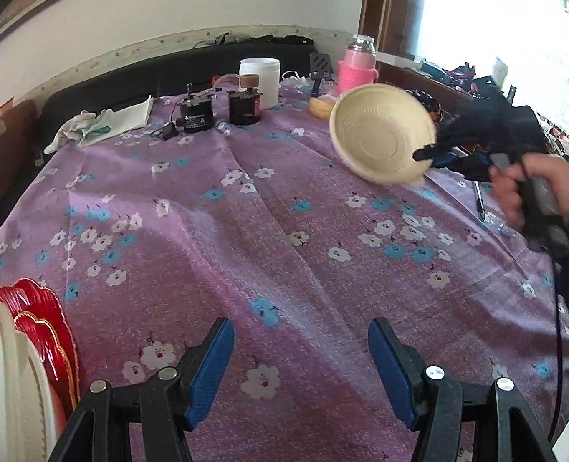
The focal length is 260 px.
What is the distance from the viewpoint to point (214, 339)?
96mm

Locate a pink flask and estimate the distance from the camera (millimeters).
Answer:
[357,71], 471 millimeters

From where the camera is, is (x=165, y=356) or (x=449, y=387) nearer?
(x=449, y=387)

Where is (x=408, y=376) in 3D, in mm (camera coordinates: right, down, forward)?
(40, 47, 67)

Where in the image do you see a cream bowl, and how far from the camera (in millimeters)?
[382,134], 316 millimeters

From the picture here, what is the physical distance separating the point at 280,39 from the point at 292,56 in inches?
7.18

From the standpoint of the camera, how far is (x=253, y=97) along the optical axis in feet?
1.350

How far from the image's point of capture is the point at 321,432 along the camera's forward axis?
4.62 inches

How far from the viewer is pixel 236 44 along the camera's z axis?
1249 mm

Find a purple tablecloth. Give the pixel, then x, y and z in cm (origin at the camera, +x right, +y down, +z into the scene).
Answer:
(261,232), at (-2.1, 0.1, 23.1)

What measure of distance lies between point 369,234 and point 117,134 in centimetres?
52.7

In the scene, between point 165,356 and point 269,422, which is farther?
point 165,356

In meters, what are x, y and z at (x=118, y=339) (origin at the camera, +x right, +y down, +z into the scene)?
(-0.129, 0.079, 0.153)

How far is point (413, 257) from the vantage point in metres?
0.225

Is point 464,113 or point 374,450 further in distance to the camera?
point 464,113

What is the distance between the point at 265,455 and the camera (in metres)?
0.106

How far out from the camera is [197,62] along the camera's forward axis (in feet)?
3.907

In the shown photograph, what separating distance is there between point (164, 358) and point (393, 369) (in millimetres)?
148

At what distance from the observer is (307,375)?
14.5cm

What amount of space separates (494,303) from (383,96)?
0.289m
